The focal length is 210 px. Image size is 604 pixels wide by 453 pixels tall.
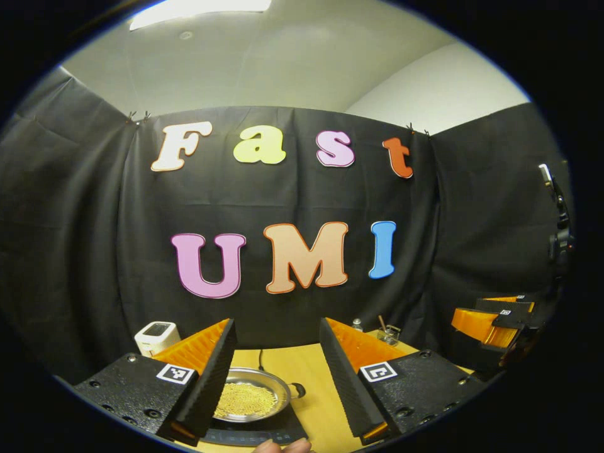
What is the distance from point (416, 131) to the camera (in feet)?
3.415

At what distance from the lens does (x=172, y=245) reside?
27.50 inches

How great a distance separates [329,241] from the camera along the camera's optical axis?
0.850 meters

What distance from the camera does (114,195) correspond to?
617mm

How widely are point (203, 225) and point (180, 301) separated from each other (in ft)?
1.275

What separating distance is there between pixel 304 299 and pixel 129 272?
0.792m

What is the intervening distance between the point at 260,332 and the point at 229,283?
0.954 feet

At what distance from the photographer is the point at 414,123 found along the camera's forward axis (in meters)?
1.110

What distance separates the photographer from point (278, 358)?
2.190 feet

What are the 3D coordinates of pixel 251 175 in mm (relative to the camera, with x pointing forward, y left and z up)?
(807, 207, 248)

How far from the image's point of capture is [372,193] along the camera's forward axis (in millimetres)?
936

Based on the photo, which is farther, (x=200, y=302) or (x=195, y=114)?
(x=195, y=114)

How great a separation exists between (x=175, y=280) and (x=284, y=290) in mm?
463

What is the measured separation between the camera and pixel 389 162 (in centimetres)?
99.6

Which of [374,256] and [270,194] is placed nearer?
[270,194]

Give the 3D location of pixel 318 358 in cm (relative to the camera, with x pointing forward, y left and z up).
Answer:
(67.1, -8.8, -62.0)

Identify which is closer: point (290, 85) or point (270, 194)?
point (270, 194)
